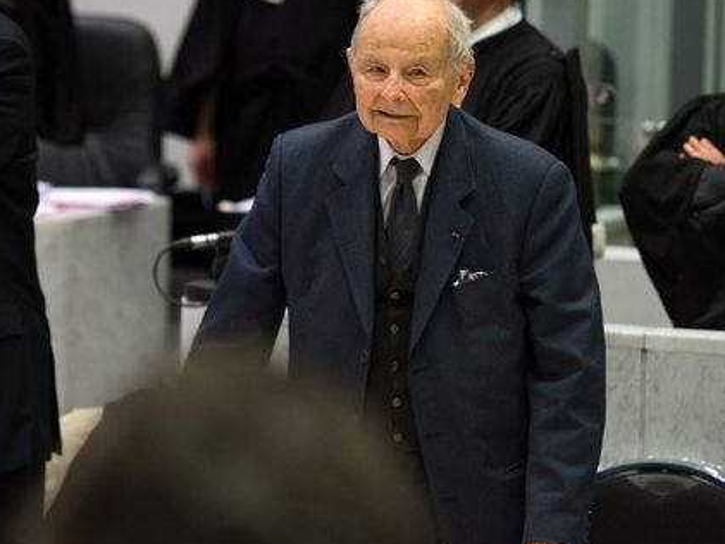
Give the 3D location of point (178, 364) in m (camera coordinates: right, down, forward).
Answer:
(-0.13, 0.07, 3.11)

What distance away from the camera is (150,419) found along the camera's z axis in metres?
2.73

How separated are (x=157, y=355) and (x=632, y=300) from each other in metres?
9.96

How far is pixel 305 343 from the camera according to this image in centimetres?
779

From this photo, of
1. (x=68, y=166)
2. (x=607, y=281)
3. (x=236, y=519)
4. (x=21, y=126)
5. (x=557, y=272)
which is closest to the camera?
(x=236, y=519)

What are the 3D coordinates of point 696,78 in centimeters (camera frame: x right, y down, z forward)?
(103, -60, 1357)

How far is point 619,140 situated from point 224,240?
4114 millimetres

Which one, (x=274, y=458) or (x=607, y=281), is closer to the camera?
(x=274, y=458)

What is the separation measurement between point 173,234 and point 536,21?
4.97m

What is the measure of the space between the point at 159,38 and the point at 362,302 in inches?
554

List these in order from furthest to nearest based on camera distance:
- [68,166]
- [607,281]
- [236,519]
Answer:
1. [68,166]
2. [607,281]
3. [236,519]

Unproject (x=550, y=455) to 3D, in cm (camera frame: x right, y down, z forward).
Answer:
(32, 31, 754)

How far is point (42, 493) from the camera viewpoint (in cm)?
932

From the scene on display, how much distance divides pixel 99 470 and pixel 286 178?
5.23m

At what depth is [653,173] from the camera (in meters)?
11.0

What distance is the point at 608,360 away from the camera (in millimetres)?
10270

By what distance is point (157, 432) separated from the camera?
271cm

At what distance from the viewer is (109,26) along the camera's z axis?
17852mm

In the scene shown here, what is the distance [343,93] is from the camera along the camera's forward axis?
11.0 m

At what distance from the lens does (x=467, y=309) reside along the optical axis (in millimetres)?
7620

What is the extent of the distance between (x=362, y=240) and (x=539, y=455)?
499mm

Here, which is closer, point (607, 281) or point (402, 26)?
point (402, 26)

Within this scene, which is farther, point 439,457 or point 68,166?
point 68,166
